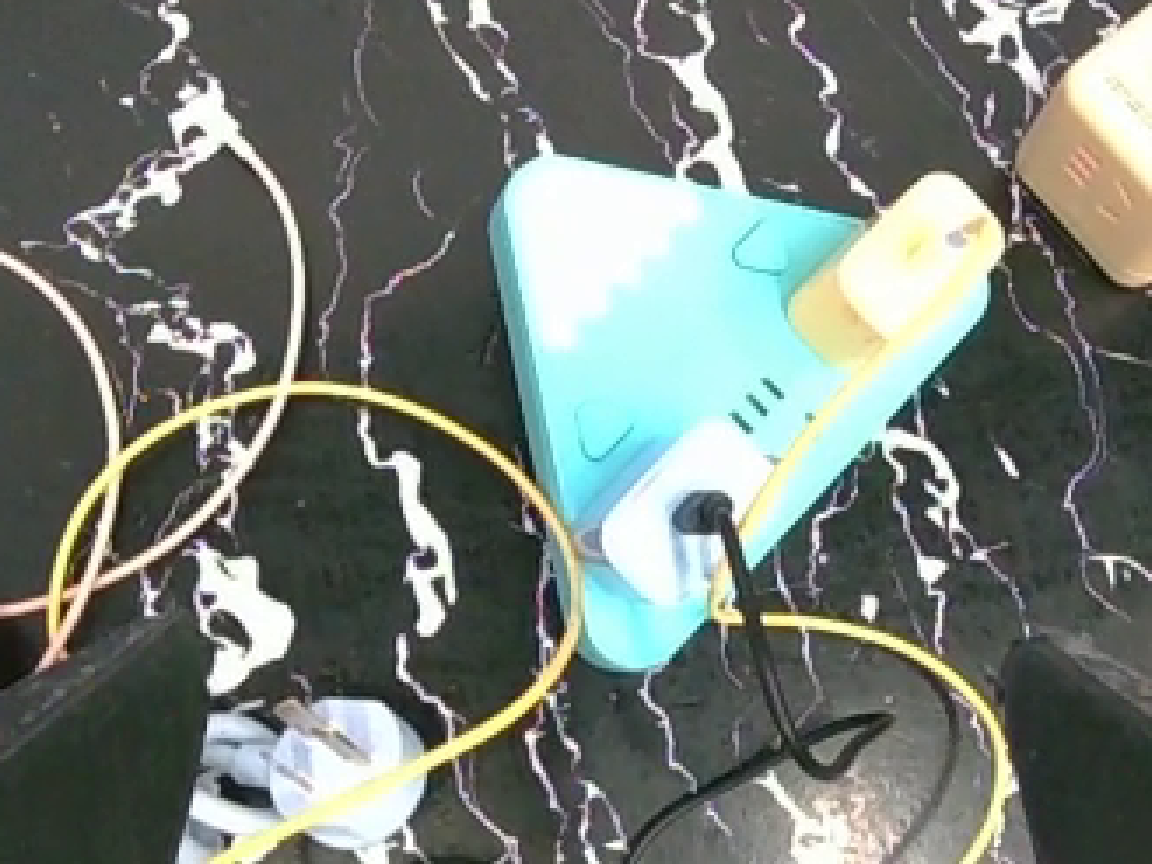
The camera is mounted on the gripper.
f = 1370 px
In the photo, is the yellow plug at (919, 257) further right or further left than the triangular power strip at (646, 281)?
(1) left
(2) right
2
Does the yellow plug at (919, 257) come in narrower than 10 mm?
(1) No
(2) Yes
1
